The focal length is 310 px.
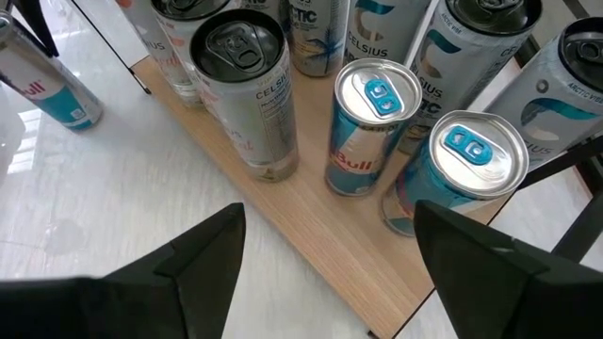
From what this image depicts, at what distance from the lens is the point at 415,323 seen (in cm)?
28.7

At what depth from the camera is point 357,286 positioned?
264 millimetres

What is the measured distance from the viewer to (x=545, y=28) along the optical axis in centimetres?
43.5

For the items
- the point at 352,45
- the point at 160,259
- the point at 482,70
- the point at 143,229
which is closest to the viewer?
the point at 160,259

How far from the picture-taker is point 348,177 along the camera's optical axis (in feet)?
0.813

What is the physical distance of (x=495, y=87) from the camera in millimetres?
398

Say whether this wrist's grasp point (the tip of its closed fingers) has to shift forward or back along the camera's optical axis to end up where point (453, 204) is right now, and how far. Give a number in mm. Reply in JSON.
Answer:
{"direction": "forward", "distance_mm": 67}

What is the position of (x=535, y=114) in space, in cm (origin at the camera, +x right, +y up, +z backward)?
(14.3, 3.3, -18.3)

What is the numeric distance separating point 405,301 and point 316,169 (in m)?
0.143

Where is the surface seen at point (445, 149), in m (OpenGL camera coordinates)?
(0.080, 0.011, -0.168)

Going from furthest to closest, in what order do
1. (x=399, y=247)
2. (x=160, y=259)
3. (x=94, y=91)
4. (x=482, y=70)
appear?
(x=94, y=91), (x=399, y=247), (x=482, y=70), (x=160, y=259)

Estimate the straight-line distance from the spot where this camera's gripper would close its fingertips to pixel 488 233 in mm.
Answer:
49

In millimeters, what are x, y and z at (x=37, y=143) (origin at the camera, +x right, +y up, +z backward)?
(-335, 31, -386)

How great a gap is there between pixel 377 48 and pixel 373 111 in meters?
0.081

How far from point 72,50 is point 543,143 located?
1.899ft

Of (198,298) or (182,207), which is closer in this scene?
(198,298)

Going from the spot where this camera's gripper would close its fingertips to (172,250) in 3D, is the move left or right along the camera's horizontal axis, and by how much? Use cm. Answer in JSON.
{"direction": "left", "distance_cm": 3.9}

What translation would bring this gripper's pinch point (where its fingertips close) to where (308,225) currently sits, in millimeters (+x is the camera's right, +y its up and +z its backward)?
(-3, -35, -177)

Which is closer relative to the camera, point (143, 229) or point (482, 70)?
point (482, 70)

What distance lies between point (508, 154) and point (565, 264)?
0.119 metres

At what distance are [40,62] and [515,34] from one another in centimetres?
39.0

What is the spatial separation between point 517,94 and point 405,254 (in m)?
0.154

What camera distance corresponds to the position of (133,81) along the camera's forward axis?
1.384ft

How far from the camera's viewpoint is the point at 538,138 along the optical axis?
19.3 cm

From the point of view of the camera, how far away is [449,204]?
178mm

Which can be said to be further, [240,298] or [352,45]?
[240,298]

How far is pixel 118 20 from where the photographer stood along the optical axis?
47.0 centimetres
